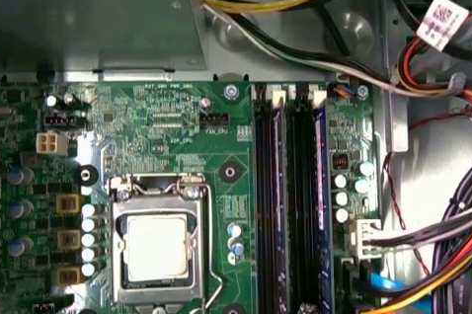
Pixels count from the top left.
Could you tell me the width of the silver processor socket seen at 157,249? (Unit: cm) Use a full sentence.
Side to side, the width of the silver processor socket seen at 157,249 is about 5.0 cm.

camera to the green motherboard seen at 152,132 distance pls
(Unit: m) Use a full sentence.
The distance from the camera to the green motherboard seen at 152,132 is 0.207 m.

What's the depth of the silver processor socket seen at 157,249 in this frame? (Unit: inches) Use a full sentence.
The silver processor socket seen at 157,249 appears at a camera distance of 7.8 in.

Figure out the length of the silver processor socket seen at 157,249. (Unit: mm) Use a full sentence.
Lengthwise, the silver processor socket seen at 157,249 comes in at around 71 mm.

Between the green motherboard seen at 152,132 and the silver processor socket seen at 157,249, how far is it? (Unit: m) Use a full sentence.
From the silver processor socket seen at 157,249 to the green motherboard seen at 152,132 it is 0.061 m.

